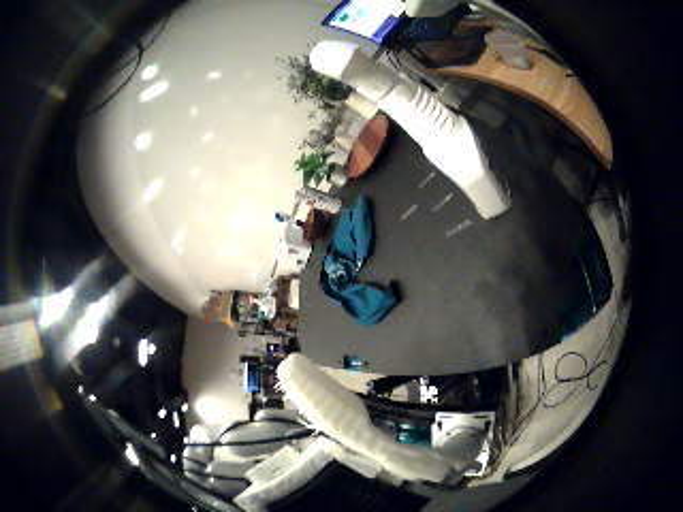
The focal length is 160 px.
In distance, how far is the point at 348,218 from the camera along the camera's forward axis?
572 millimetres

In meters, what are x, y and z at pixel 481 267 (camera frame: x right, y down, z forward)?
(0.202, 0.020, 0.183)

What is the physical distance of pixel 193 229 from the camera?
112.9cm

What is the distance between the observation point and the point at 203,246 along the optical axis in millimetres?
1328

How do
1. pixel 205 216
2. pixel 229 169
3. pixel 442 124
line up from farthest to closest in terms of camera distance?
pixel 205 216, pixel 229 169, pixel 442 124

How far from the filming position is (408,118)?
0.333ft

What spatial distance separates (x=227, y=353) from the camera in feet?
13.807

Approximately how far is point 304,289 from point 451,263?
0.861m

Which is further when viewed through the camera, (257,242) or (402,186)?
(257,242)

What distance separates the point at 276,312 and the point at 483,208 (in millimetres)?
1865

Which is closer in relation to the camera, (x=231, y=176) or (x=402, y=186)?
(x=402, y=186)

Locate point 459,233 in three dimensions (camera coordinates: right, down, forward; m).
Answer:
(0.195, -0.032, 0.223)

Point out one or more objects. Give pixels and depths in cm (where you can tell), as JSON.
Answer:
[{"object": "dark grey table", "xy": [502, 289]}, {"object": "small round brown table", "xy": [368, 144], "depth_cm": 53.6}, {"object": "teal cloth", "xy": [353, 263], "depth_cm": 46.5}, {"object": "white spray bottle", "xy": [434, 124], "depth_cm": 9.5}]

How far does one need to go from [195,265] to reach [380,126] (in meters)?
2.303

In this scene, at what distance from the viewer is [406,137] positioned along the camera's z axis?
1.236 feet

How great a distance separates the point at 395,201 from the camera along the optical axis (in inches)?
15.16

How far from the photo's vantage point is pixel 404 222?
34.5 cm

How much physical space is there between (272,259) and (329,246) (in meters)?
1.161
